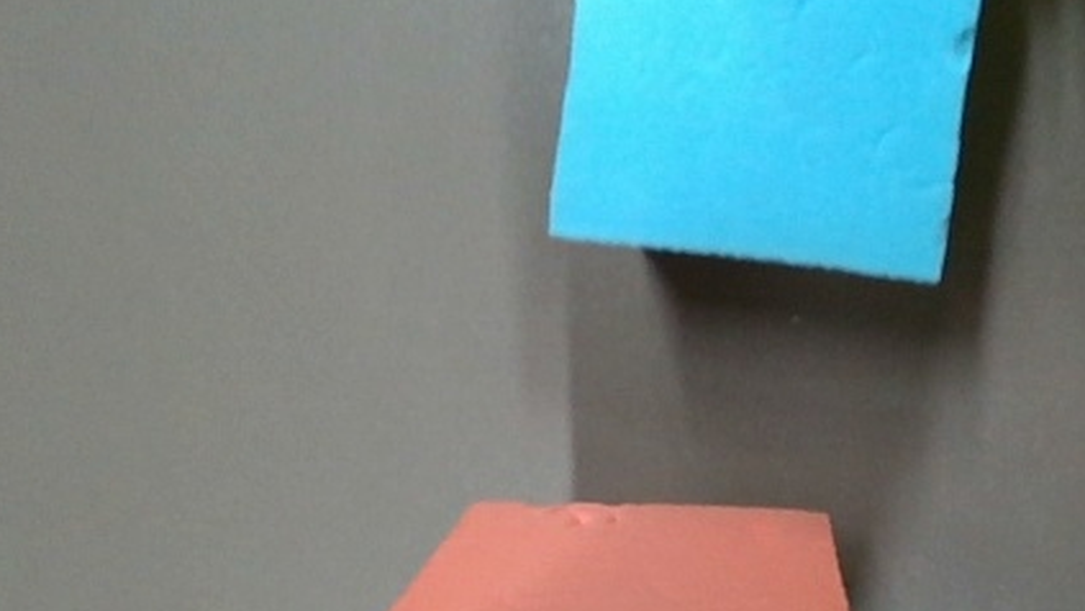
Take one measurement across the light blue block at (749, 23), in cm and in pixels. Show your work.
True size ≈ 5.6 cm
Edge pixels: (578, 3), (971, 50)
Apparent size = √((971 - 578)² + (50 - 3)²) = 396 px
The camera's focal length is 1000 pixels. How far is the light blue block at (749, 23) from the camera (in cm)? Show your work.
Depth = focal length × true size / apparent size = 1000 × 5.6 / 396 = 14.1 cm
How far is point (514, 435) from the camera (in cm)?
21.5
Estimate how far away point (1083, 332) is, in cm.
19.3
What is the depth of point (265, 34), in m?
0.21
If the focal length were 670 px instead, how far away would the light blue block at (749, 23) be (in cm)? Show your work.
Depth = focal length × true size / apparent size = 670 × 5.6 / 396 = 9.5 cm
